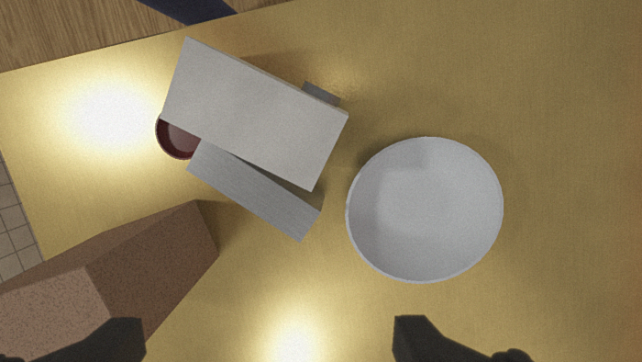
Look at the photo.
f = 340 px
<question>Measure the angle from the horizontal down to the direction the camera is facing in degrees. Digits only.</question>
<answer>77</answer>
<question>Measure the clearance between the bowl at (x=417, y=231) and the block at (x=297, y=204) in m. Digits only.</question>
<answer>0.021</answer>
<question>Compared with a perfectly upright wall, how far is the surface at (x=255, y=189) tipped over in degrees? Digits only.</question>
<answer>90</answer>
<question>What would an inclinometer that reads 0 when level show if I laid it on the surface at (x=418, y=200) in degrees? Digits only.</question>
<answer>0</answer>
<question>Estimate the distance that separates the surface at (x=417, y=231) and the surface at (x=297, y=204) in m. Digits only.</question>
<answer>0.137</answer>
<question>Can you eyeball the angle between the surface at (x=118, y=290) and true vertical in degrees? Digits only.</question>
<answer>0</answer>
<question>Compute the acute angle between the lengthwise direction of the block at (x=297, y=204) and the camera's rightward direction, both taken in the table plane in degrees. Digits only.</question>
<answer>33</answer>
